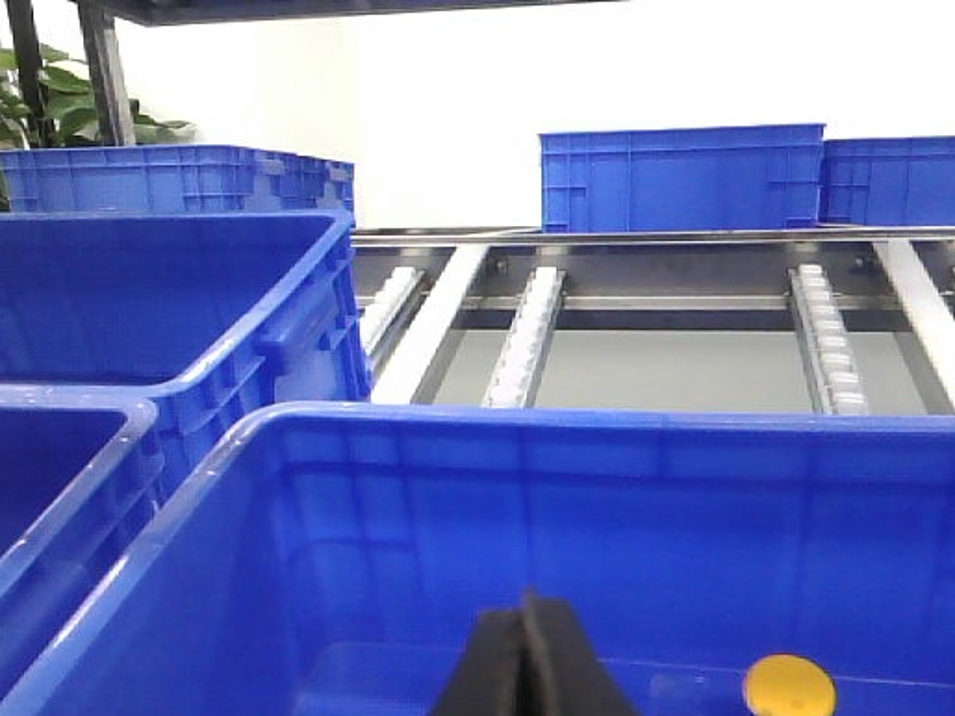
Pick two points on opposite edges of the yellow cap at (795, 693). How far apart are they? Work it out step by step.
Physical size ≈ 3.8 cm
Endpoints: (744, 693), (835, 693)
Size in pixels = 835 - 744 = 91 px
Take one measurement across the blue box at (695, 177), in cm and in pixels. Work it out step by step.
Physical size ≈ 43.0 cm
Endpoints: (543, 180), (817, 176)
Size in pixels = sqrt((817 - 543)^2 + (180 - 176)^2) = 274 px
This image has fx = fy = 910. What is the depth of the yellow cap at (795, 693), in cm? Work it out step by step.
Depth = focal length * physical size / size in pixels = 910 * 3.8 / 91 = 38.0 cm
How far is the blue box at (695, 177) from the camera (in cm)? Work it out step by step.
Depth = focal length * physical size / size in pixels = 910 * 43.0 / 274 = 142.8 cm
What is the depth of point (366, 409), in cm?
47.3
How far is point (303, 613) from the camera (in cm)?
52.2
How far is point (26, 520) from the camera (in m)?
0.542
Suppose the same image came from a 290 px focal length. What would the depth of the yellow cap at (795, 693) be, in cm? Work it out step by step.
Depth = focal length * physical size / size in pixels = 290 * 3.8 / 91 = 12.1 cm
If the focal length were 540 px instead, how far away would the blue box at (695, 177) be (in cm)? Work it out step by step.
Depth = focal length * physical size / size in pixels = 540 * 43.0 / 274 = 84.7 cm
